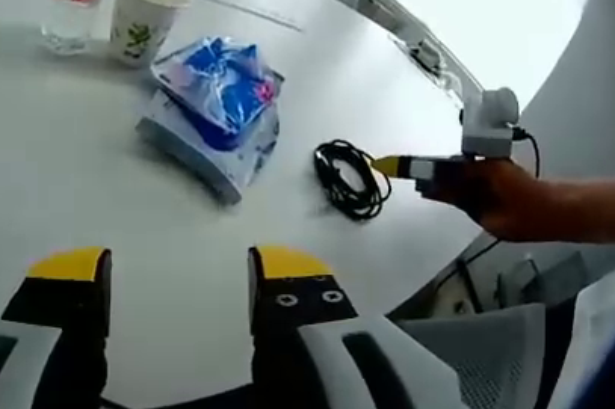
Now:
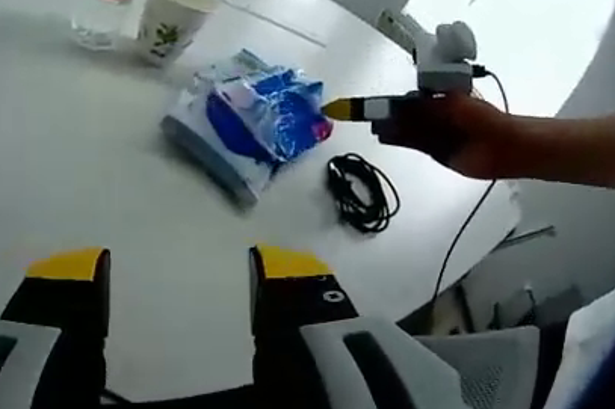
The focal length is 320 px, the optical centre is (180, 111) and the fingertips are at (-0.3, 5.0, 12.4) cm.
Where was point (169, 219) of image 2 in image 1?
[154, 222]
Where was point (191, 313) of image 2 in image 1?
[184, 317]
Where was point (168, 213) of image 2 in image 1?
[152, 216]
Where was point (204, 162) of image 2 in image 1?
[185, 161]
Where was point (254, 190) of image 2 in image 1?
[238, 186]
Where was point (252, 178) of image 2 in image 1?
[236, 174]
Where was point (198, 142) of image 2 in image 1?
[177, 142]
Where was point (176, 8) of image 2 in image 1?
[145, 6]
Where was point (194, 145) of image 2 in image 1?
[173, 145]
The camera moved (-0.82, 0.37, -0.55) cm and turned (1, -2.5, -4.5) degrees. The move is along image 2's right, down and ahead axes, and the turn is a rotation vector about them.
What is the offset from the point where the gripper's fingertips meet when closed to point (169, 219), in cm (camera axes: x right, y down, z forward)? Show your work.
In image 1: (154, 222)
Lens distortion: too large to triangulate
Estimated depth ≈ 21.8 cm
Right of the camera ≈ -0.7 cm
Down from the camera ≈ 7.7 cm
Offset = (right, down, depth) − fingertips = (-0.7, 7.7, 21.8) − (-0.3, 5.0, 12.4) = (-0.4, 2.7, 9.4) cm
Between the fingers? no
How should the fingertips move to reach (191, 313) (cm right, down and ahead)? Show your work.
In image 1: (184, 317)
Lens distortion: too large to triangulate
Estimated depth ≈ 17.3 cm
Right of the camera ≈ 0.7 cm
Down from the camera ≈ 12.7 cm
Offset = (right, down, depth) − fingertips = (0.7, 12.7, 17.3) − (-0.3, 5.0, 12.4) = (1.0, 7.7, 4.9) cm
Between the fingers? no
